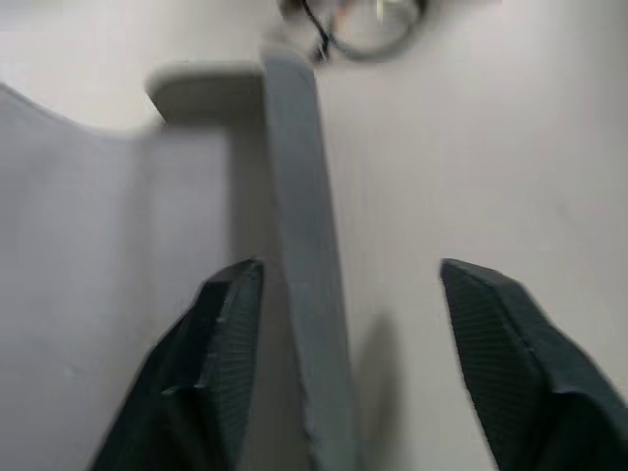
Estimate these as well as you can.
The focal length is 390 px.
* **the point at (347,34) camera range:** 16.3 centimetres.
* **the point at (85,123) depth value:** 15.4 centimetres.
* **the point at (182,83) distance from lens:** 13.3 centimetres.
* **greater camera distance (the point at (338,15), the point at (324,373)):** The point at (338,15).
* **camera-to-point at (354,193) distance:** 13.4 centimetres.
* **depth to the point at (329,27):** 16.5 centimetres.
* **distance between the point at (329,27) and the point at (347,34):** 0.9 centimetres.
